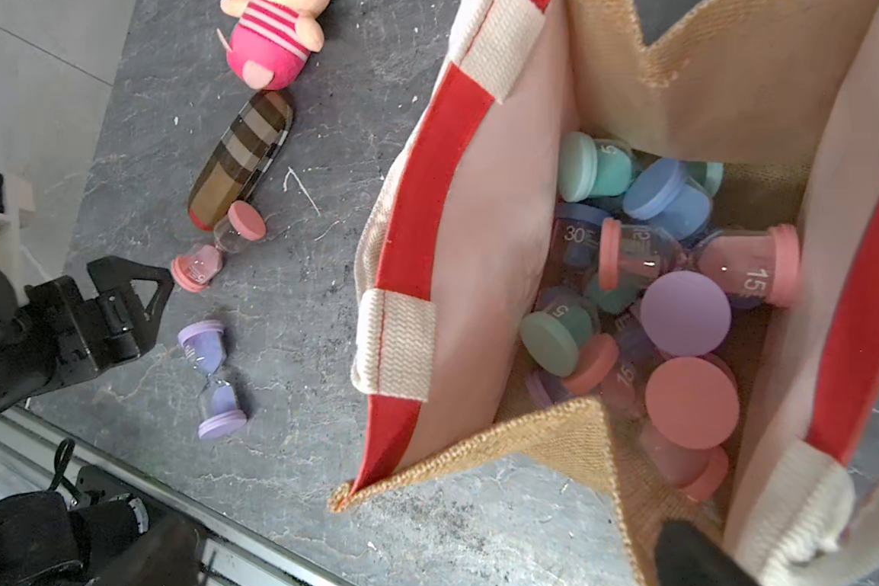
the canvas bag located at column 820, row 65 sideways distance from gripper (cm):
17 right
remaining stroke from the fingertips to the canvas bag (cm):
17
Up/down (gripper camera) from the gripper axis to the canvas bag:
up
